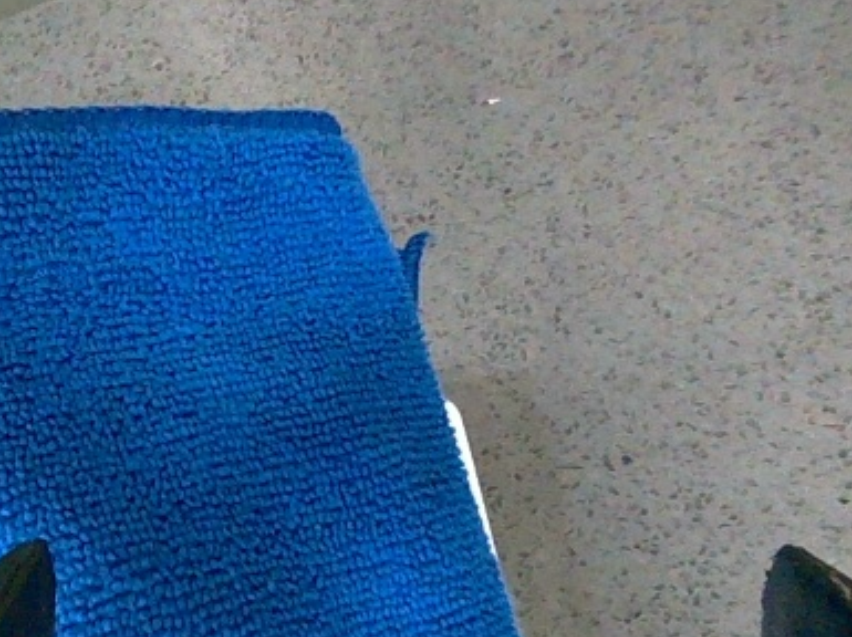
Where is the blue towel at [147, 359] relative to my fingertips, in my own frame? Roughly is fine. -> Left: 4 centimetres, up: 0 centimetres, forward: 5 centimetres.
